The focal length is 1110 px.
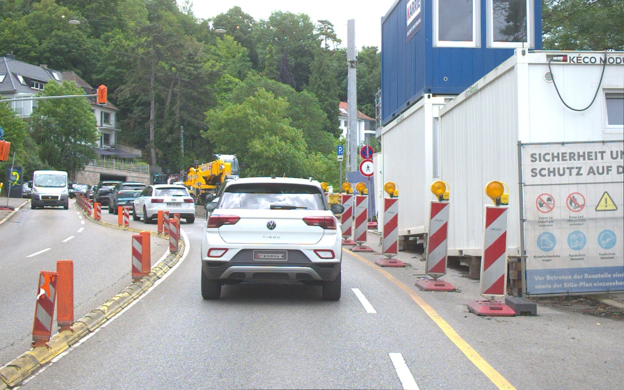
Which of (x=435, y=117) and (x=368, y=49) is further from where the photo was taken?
(x=368, y=49)

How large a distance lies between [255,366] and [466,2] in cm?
1860

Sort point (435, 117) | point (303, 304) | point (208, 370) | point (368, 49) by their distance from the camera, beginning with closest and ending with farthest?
point (208, 370) → point (303, 304) → point (435, 117) → point (368, 49)

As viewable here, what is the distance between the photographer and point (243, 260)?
13097mm

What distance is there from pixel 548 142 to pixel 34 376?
8.65 m

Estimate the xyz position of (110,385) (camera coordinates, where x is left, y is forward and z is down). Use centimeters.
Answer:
(148, 826, 144)

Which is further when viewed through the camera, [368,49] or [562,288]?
[368,49]

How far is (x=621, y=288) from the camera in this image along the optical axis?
13051 mm

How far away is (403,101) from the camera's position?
26.8 metres

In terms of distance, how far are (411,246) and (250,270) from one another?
1256 cm

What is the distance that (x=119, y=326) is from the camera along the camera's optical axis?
11556mm

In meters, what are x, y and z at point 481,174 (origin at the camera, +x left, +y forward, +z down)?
(-2.77, 17.99, -0.27)

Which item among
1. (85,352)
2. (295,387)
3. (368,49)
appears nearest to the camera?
(295,387)

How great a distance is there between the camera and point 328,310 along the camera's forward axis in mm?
13270

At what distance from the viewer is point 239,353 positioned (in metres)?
9.90

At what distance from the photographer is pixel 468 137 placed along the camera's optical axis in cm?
1919

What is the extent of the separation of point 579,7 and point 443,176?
8.08m

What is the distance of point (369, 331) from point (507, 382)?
10.2 ft

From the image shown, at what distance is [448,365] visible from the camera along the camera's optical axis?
30.7 feet

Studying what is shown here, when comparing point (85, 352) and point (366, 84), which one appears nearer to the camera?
point (85, 352)

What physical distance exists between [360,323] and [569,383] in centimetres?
373

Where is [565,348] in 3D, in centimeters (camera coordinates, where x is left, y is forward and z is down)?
(-241, 1050, 148)

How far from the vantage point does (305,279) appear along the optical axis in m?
13.1
